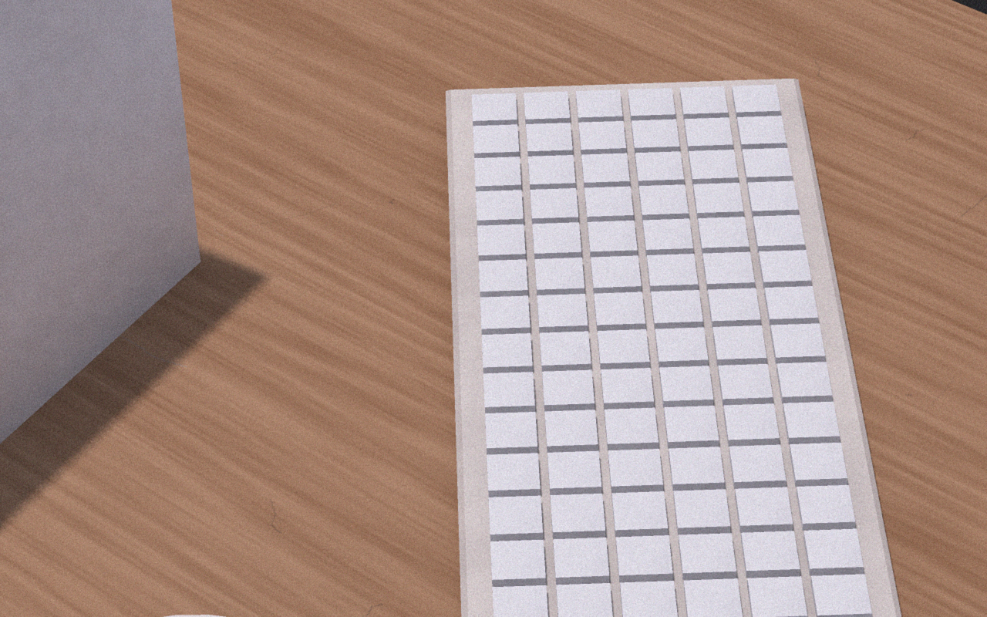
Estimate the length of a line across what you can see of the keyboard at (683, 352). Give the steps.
Real span ≈ 12.9 cm
Endpoints: (453, 359), (849, 347)
Span in pixels = √((849 - 453)² + (359 - 347)²) = 396 px
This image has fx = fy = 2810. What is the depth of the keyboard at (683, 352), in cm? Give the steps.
Depth = focal length × real span / span in pixels = 2810 × 12.9 / 396 = 91.5 cm
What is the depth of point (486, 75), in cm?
106.0
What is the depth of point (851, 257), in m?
0.975
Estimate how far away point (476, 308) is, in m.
0.936
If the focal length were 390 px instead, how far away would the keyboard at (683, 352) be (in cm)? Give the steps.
Depth = focal length × real span / span in pixels = 390 × 12.9 / 396 = 12.7 cm
